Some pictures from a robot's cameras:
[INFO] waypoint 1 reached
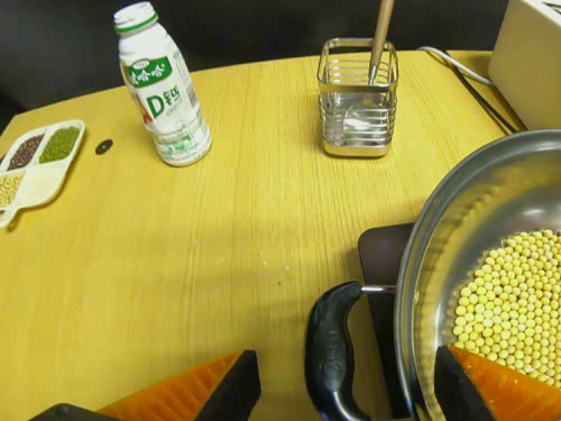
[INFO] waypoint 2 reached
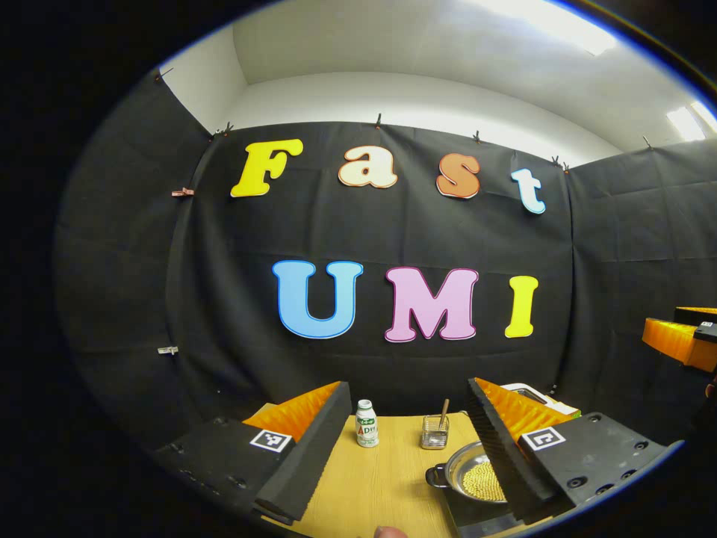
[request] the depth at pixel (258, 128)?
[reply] approximately 36.6 inches
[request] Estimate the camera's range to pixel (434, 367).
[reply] approximately 30.9 inches
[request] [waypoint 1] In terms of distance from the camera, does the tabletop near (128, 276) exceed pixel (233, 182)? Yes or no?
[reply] no
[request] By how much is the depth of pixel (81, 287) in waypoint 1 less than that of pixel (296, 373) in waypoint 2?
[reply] 19.4 inches
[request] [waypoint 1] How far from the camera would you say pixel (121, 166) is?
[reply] approximately 16.2 inches
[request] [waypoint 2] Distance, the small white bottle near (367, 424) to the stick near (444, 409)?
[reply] approximately 8.7 inches
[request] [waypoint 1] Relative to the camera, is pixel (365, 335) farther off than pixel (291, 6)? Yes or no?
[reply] no
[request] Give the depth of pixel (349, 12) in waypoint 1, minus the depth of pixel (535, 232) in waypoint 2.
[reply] -12.6 inches
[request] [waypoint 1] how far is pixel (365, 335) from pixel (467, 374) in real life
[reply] approximately 5.7 inches
